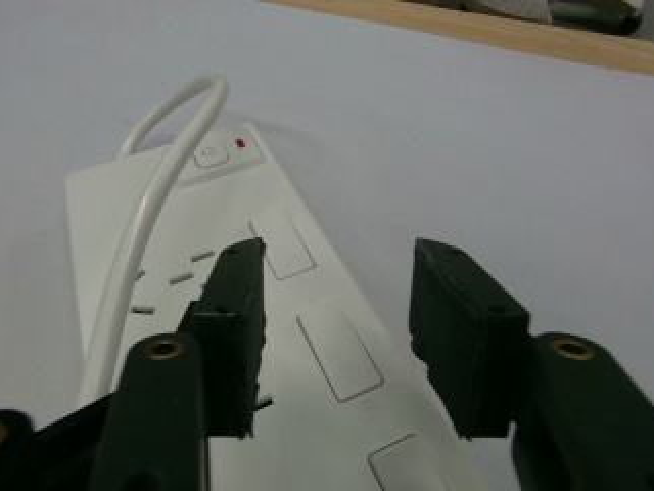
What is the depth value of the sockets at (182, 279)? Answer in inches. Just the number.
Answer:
5.6
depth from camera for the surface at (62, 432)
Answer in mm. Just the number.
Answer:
61
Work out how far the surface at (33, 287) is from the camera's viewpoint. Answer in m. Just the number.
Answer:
0.170
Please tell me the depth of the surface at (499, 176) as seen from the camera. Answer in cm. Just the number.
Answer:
21.2
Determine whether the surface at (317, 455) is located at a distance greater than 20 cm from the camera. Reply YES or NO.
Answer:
NO
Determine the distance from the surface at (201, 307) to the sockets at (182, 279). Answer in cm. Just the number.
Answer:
7.5
